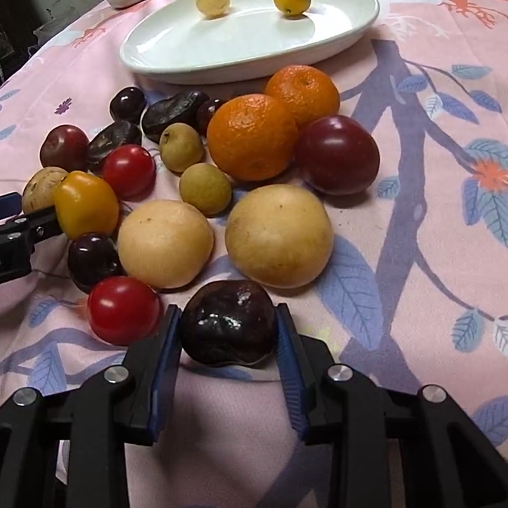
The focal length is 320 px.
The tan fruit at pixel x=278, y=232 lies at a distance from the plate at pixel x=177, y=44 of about 0.276 m.
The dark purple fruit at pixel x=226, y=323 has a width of 0.033 m.
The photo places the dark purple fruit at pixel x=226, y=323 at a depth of 0.101 m.
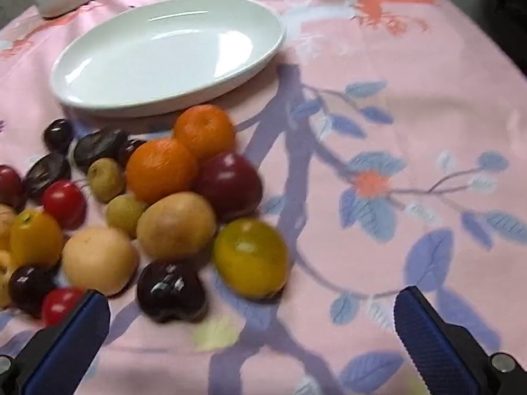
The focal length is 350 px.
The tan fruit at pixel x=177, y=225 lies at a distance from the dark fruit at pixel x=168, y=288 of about 0.033 m.
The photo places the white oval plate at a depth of 0.354 m.
